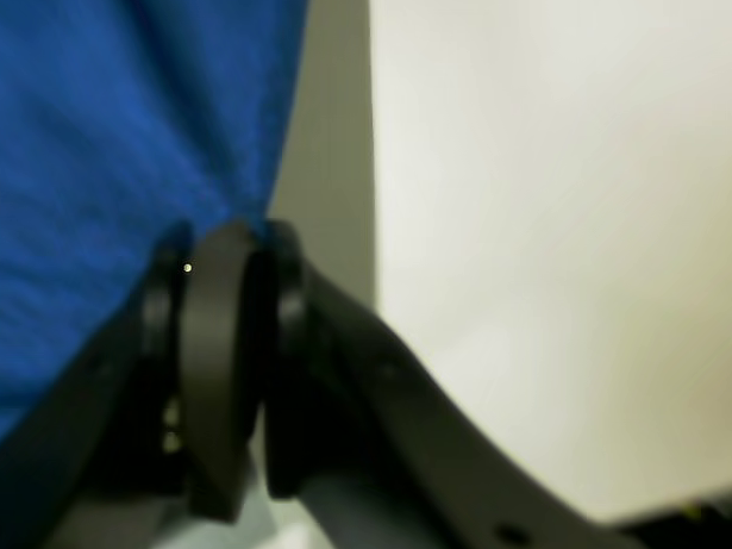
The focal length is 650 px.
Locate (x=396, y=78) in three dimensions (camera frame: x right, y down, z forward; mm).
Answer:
(7, -50, 172)

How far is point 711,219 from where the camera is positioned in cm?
16.1

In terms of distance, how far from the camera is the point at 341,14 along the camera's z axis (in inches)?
6.86

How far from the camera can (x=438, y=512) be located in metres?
0.061

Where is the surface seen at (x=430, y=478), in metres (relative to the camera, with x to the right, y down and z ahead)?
(0.006, 0.020, 0.065)

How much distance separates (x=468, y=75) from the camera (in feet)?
0.559

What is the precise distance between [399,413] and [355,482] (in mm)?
12

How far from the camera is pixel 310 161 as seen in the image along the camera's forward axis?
16.9cm

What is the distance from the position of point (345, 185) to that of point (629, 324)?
75mm

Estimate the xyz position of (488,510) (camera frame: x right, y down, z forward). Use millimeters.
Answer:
(11, 22, 62)

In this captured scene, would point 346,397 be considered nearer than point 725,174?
Yes

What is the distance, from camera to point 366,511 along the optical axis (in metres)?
0.076

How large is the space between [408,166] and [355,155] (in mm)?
14

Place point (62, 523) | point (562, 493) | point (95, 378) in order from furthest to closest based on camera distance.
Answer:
point (562, 493) > point (95, 378) > point (62, 523)

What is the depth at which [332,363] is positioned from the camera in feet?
0.276

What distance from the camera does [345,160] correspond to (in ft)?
0.557

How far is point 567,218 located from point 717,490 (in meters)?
0.069

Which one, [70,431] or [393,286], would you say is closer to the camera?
[70,431]

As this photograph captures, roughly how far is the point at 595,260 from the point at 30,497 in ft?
0.447

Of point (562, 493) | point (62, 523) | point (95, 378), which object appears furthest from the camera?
point (562, 493)

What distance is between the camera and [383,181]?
16.9 centimetres

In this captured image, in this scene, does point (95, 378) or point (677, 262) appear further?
point (677, 262)

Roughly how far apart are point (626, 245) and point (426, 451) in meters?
0.110
